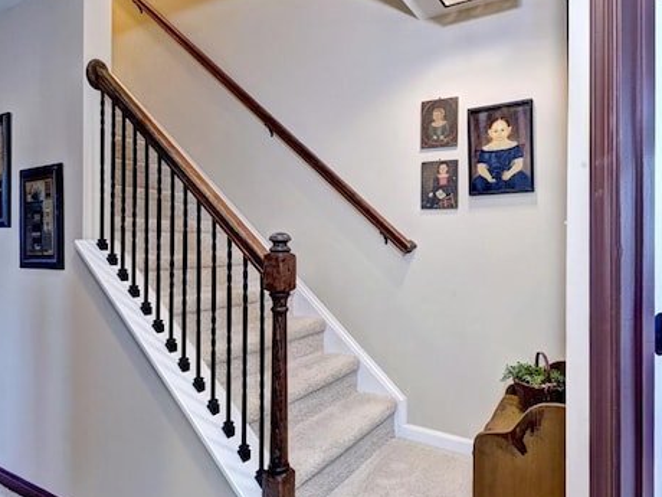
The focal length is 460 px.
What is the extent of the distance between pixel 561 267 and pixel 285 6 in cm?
236

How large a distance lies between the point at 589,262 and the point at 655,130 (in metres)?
0.32

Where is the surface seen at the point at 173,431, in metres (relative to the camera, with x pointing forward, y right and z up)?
(1.72, -0.57, -0.66)

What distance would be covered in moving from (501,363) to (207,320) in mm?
1478

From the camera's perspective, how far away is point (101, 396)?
1967mm

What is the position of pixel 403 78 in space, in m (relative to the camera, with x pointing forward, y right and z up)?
(2.54, 0.41, 0.95)

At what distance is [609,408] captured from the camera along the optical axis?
0.88 m

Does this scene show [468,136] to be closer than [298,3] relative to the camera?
Yes

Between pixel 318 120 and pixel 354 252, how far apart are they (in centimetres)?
86

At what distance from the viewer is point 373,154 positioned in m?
2.64

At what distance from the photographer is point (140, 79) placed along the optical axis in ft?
12.5

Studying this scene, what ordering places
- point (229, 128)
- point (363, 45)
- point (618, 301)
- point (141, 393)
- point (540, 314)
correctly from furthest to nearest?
point (229, 128), point (363, 45), point (540, 314), point (141, 393), point (618, 301)

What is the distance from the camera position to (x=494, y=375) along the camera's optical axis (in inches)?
90.2

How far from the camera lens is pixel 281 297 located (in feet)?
5.00

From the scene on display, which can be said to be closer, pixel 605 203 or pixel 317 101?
pixel 605 203

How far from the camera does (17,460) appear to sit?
235cm

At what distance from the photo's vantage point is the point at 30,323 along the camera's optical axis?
2.29m

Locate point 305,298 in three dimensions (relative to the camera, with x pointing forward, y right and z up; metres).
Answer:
(2.83, -0.15, -0.31)

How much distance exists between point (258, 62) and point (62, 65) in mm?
1305

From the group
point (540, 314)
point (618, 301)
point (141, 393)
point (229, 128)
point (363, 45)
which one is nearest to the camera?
point (618, 301)

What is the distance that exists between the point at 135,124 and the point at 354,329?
5.11 feet

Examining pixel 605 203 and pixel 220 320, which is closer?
pixel 605 203

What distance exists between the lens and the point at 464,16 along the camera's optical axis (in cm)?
234
